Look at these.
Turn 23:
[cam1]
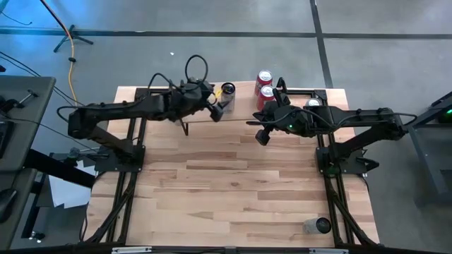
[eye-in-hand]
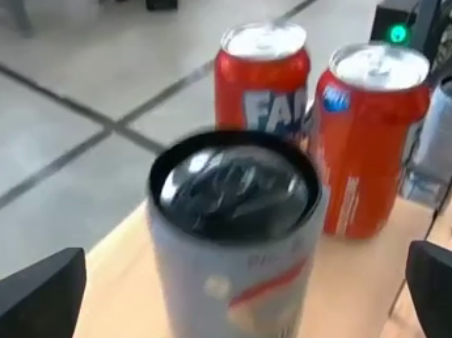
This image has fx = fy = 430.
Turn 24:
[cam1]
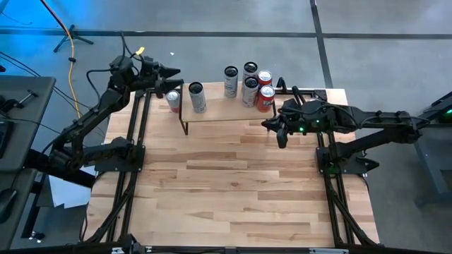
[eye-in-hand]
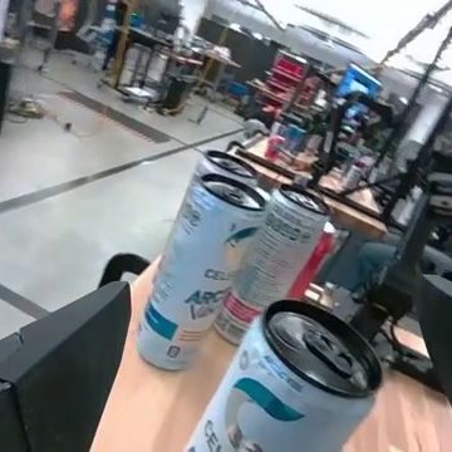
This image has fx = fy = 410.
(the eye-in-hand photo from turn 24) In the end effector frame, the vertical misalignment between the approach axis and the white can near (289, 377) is 4.6 cm down.
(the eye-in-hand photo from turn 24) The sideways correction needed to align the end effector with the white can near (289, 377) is 1.2 cm to the right.
